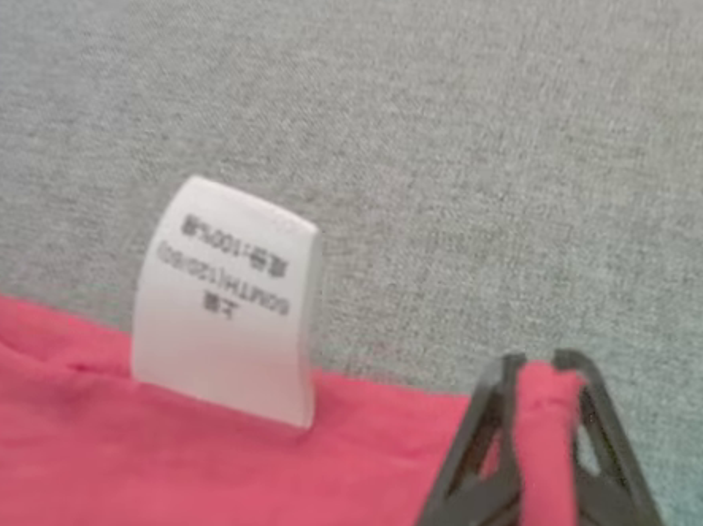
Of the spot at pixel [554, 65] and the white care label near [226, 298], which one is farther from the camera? the spot at pixel [554, 65]
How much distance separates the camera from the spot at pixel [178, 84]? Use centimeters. Around 19.4 cm.
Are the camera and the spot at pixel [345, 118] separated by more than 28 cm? no
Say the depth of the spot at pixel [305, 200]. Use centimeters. About 16.3 cm.
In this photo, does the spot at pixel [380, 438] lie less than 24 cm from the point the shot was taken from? yes
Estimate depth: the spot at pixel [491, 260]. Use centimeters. Estimated at 14.6 cm.
